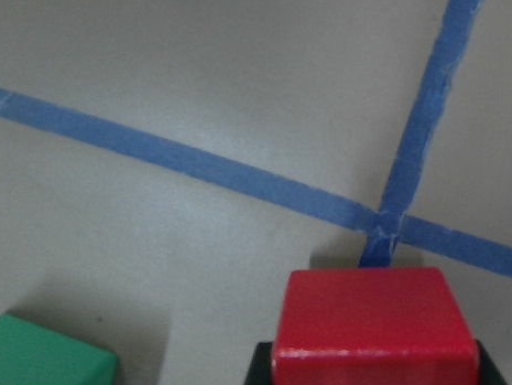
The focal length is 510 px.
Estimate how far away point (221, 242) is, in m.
0.178
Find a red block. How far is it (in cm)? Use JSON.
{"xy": [377, 354], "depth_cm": 12.2}
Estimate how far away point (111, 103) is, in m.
0.171
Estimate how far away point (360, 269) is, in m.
0.163
